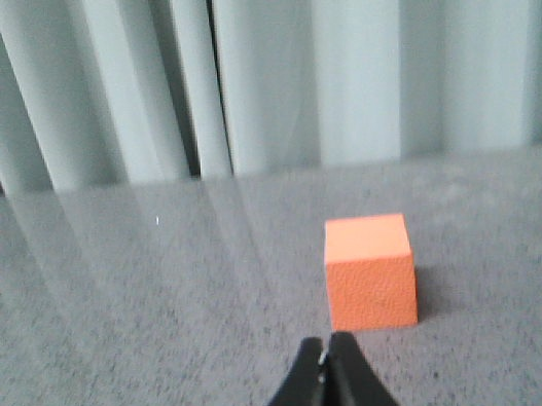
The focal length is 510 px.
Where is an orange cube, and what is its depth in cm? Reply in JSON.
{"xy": [368, 257], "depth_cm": 33.1}
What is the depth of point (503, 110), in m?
0.650
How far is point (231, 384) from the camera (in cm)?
32.6
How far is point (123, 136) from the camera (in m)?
0.688
